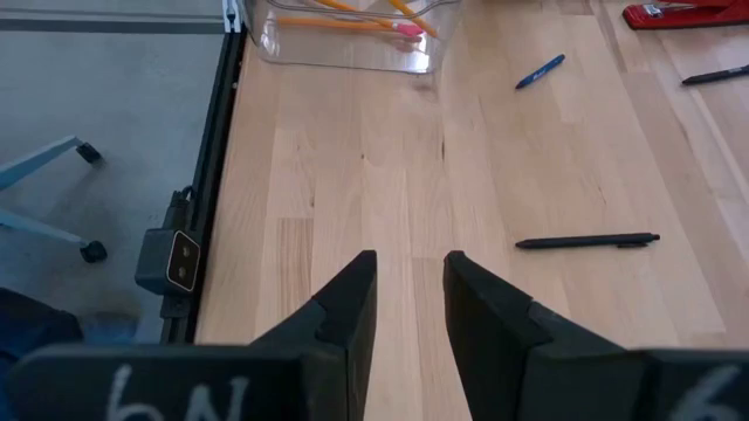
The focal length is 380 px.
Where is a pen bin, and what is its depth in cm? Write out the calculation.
Pixel: (383, 35)
Edge pixels: (252, 36), (449, 36)
Span in pixels = 449 - 252 = 197 px
Actual span ≈ 25.5 cm
Depth = focal length * actual span / span in pixels = 380 * 25.5 / 197 = 49.2 cm
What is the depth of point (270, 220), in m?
0.373
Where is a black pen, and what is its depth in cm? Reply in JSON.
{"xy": [623, 240], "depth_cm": 37.4}
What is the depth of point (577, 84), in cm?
46.9
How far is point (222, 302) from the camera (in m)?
0.337
